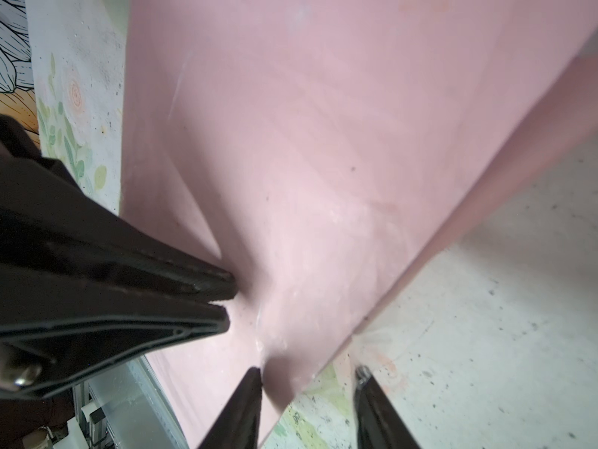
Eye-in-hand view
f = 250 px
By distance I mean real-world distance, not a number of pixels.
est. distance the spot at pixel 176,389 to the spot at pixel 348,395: 11 centimetres
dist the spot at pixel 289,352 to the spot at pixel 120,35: 33 centimetres
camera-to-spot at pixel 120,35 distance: 26 centimetres
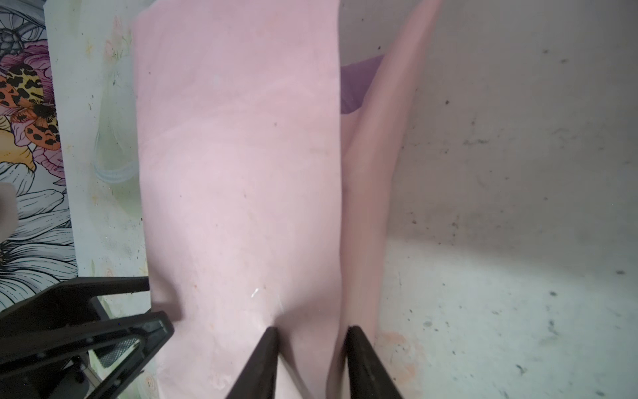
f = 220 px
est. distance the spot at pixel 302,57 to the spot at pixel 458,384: 17 centimetres
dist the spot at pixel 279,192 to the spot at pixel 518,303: 13 centimetres
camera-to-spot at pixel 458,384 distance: 13 centimetres
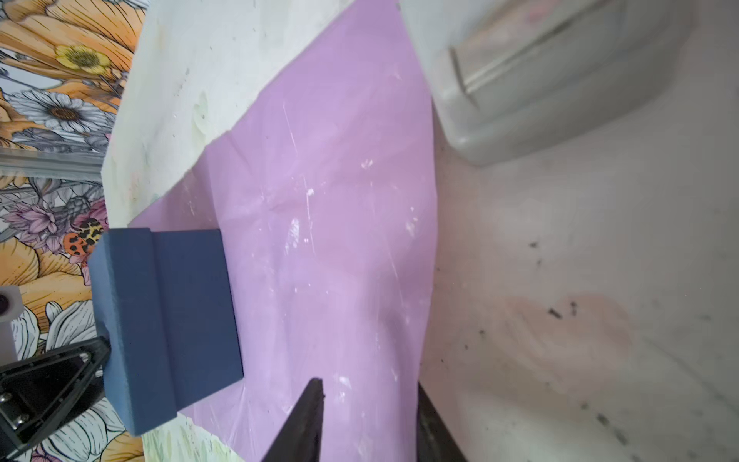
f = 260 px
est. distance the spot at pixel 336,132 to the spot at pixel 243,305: 16 centimetres
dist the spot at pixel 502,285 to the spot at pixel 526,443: 5 centimetres
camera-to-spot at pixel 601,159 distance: 7 centimetres
